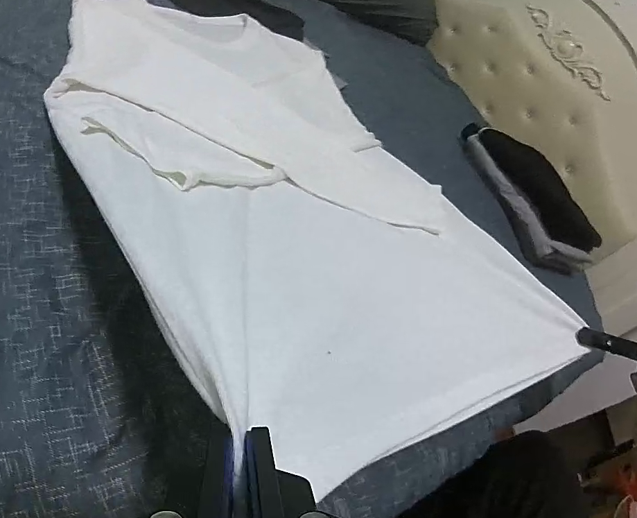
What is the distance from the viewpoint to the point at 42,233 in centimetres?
24.3

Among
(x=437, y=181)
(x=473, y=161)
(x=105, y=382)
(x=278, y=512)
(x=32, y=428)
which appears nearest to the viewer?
(x=278, y=512)

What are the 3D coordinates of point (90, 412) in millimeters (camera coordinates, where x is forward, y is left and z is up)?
(200, 125, -84)

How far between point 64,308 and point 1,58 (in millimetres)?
290

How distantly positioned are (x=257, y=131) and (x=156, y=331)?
0.805ft

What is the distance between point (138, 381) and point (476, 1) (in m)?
1.375

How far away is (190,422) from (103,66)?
34.8cm

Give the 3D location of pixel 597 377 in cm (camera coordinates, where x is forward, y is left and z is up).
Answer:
(99.8, -81.6, -29.0)

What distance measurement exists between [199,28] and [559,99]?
94.8 cm

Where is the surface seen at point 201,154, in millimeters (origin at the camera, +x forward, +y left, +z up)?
(330, 92, 87)

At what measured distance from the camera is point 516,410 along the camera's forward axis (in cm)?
48.7

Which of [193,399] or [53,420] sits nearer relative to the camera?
[53,420]

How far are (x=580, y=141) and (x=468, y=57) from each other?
1.392 ft

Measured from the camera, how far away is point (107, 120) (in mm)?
304

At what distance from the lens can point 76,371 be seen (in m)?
0.208

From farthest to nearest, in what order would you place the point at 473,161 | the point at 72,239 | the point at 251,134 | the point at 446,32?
the point at 446,32 → the point at 473,161 → the point at 251,134 → the point at 72,239

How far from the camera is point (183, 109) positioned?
0.378 meters

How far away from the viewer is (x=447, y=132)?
922 millimetres

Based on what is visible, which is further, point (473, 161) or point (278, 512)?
point (473, 161)

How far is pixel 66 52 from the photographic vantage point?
0.362m

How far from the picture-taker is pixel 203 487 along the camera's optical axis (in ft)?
0.250

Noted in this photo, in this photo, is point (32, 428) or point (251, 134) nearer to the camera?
point (32, 428)

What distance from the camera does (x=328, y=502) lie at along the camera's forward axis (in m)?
0.257
